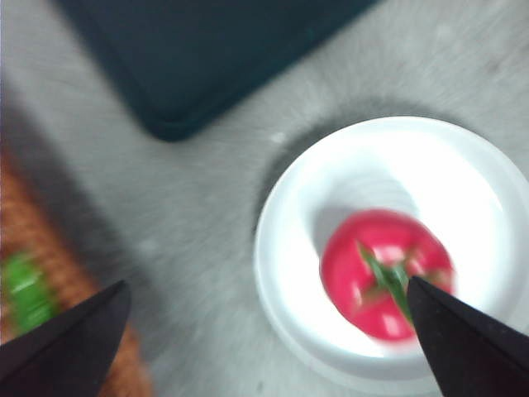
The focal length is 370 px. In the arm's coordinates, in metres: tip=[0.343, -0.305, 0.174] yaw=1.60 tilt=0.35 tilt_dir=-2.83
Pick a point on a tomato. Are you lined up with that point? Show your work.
Tomato: pixel (381, 247)
Going straight down, the gripper lands at: (293, 235)
Offset right in the picture: about 0.050 m
Offset up in the picture: about 0.001 m
Picture right, in the arm's axes = (cos(yaw), sin(yaw)) = (cos(1.60), sin(1.60)) = (-0.029, 1.000)
Picture up, in the arm's axes = (-sin(yaw), cos(yaw)) = (-1.000, -0.029)
Move = offset right * picture right + offset up * picture up = 0.050 * (-0.029, 1.000) + 0.001 * (-1.000, -0.029) = (-0.002, 0.050) m
New position = tip + move = (0.343, -0.305) + (-0.002, 0.050) = (0.341, -0.255) m
Distance to move = sqrt((-0.002)^2 + 0.050^2) = 0.050 m
Lined up (within 0.02 m)? 0.050 >= 0.02, so no
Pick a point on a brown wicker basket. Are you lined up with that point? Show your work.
Brown wicker basket: pixel (28, 231)
Going straight down, the gripper lands at: (293, 235)
Offset right in the picture: about -0.154 m
Offset up in the picture: about 0.010 m
Picture right, in the arm's axes = (cos(yaw), sin(yaw)) = (cos(1.60), sin(1.60)) = (-0.029, 1.000)
Picture up, in the arm's axes = (-sin(yaw), cos(yaw)) = (-1.000, -0.029)
Move = offset right * picture right + offset up * picture up = -0.154 * (-0.029, 1.000) + 0.010 * (-1.000, -0.029) = (-0.006, -0.154) m
New position = tip + move = (0.343, -0.305) + (-0.006, -0.154) = (0.337, -0.459) m
Distance to move = sqrt((-0.006)^2 + (-0.154)^2) = 0.154 m
Lined up (within 0.02 m)? 0.154 >= 0.02, so no
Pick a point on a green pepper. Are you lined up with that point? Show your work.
Green pepper: pixel (30, 299)
Going straight down, the gripper lands at: (293, 235)
Offset right in the picture: about -0.175 m
Offset up in the picture: about -0.039 m
Picture right, in the arm's axes = (cos(yaw), sin(yaw)) = (cos(1.60), sin(1.60)) = (-0.029, 1.000)
Picture up, in the arm's axes = (-sin(yaw), cos(yaw)) = (-1.000, -0.029)
Move = offset right * picture right + offset up * picture up = -0.175 * (-0.029, 1.000) + (-0.039) * (-1.000, -0.029) = (0.044, -0.174) m
New position = tip + move = (0.343, -0.305) + (0.044, -0.174) = (0.387, -0.479) m
Distance to move = sqrt(0.044^2 + (-0.174)^2) = 0.179 m
Lined up (within 0.02 m)? 0.179 >= 0.02, so no
